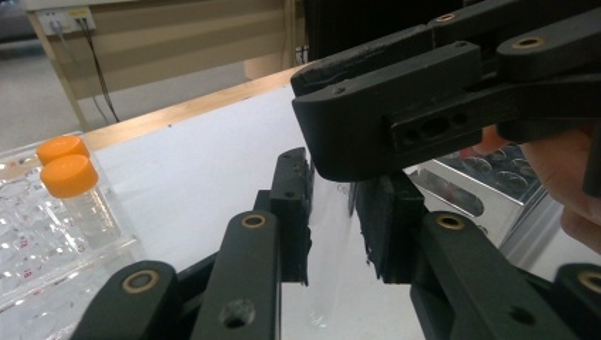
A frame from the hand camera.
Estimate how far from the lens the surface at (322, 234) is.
Roughly 3.8 in from the viewpoint.
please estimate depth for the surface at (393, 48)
Roughly 3.5 in.
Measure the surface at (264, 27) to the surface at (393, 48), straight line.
approx 68.8 in
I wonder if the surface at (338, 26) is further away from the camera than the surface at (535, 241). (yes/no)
yes
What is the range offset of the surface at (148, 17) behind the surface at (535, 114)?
Around 49.9 in deeper.
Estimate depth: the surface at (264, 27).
Maybe 65.3 in.
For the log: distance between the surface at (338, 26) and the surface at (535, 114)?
The distance is about 58.8 in.
